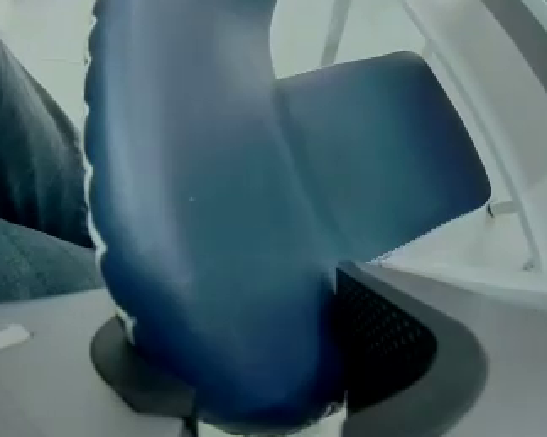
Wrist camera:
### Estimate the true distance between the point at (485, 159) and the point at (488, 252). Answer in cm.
It's about 37.4 cm.

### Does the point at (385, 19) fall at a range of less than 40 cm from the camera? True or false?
false

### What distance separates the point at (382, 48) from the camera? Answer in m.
Depth: 0.885 m.

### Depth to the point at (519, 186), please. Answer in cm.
Roughly 27.5 cm from the viewpoint.

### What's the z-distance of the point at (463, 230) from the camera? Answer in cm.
It's 82.5 cm away.

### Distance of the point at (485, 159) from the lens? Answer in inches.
Roughly 32.8 in from the viewpoint.

